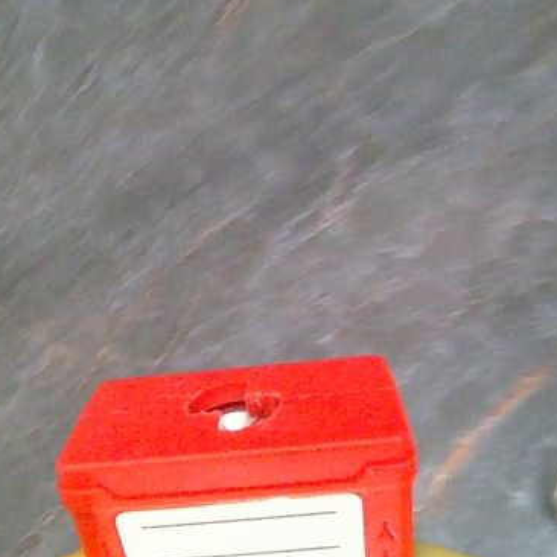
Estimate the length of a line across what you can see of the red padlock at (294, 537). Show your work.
Physical span ≈ 3.7 cm
Opposite edges: (81, 537), (410, 537)
Span in the image = 410 - 81 = 329 px
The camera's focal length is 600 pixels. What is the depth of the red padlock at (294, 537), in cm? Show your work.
Distance = focal length · physical span / span in the image = 600 · 3.7 / 329 = 6.7 cm
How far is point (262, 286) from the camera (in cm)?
19.9
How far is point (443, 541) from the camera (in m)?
0.194
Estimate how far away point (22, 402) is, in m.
0.195
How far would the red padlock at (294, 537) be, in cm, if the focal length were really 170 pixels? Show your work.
Distance = focal length · physical span / span in the image = 170 · 3.7 / 329 = 1.9 cm
